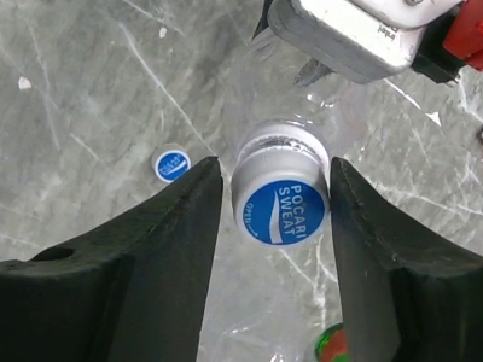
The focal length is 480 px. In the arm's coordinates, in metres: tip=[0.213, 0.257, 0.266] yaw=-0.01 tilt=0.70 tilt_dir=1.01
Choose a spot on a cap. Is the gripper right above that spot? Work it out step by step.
Cap: at (279, 180)
Where the gripper would land: (273, 169)
Gap right in the picture ≈ -0.002 m
Gap up in the picture ≈ 0.002 m
Picture right, in the arm's axes = (cos(yaw), sin(yaw)) = (cos(-0.01), sin(-0.01)) = (1.000, -0.010)
Picture up, in the arm's axes = (-sin(yaw), cos(yaw)) = (0.010, 1.000)
Move = gap right × picture right + gap up × picture up = -0.002 × (1.000, -0.010) + 0.002 × (0.010, 1.000) = (-0.002, 0.002) m
Goal = tip + move = (0.213, 0.257) + (-0.002, 0.002) = (0.211, 0.259) m
Distance to move = √((-0.002)² + 0.002²) = 0.003 m
Lined up (within 0.02 m)? 0.003 < 0.02, so yes
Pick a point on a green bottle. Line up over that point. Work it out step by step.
Green bottle: at (331, 349)
Where the gripper would land: (273, 169)
Gap right in the picture ≈ 0.153 m
Gap up in the picture ≈ -0.332 m
Picture right, in the arm's axes = (cos(yaw), sin(yaw)) = (cos(-0.01), sin(-0.01)) = (1.000, -0.010)
Picture up, in the arm's axes = (-sin(yaw), cos(yaw)) = (0.010, 1.000)
Move = gap right × picture right + gap up × picture up = 0.153 × (1.000, -0.010) + (-0.332) × (0.010, 1.000) = (0.150, -0.334) m
Goal = tip + move = (0.213, 0.257) + (0.150, -0.334) = (0.363, -0.077) m
Distance to move = √(0.150² + (-0.334)²) = 0.366 m
Lined up before the move (within 0.02 m)? 0.366 ≥ 0.02, so no
